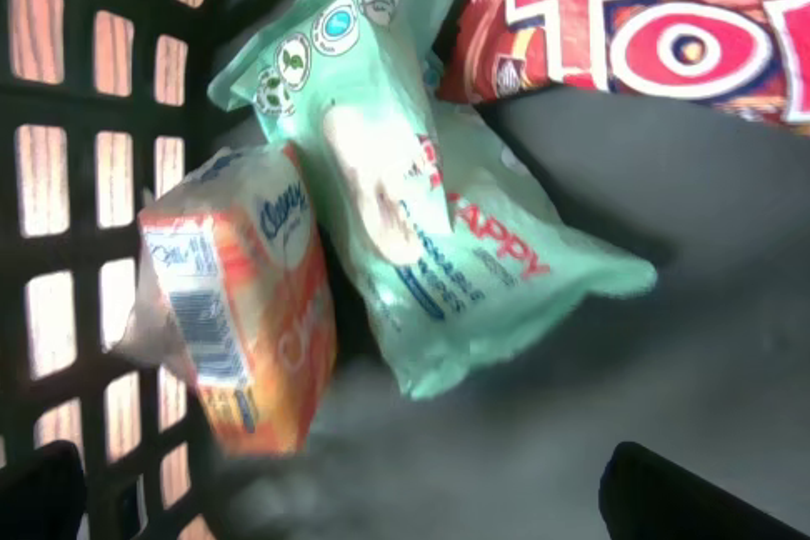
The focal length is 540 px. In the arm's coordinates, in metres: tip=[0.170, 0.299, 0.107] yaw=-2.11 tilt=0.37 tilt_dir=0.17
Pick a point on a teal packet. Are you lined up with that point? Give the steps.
Teal packet: pixel (464, 305)
Where the gripper would land: (385, 374)
Offset right in the image ≈ 0.019 m
Offset up in the image ≈ 0.021 m
Image right, in the arm's axes = (cos(yaw), sin(yaw)) = (cos(-2.11), sin(-2.11)) = (-0.513, -0.858)
Image up, in the arm's axes = (-sin(yaw), cos(yaw)) = (0.858, -0.513)
Move = offset right × image right + offset up × image up = 0.019 × (-0.513, -0.858) + 0.021 × (0.858, -0.513) = (0.008, -0.027) m
Goal = tip + move = (0.170, 0.299) + (0.008, -0.027) = (0.178, 0.272) m
Distance to move = √(0.008² + (-0.027)²) = 0.028 m
Lined up (within 0.02 m)? 0.028 ≥ 0.02, so no
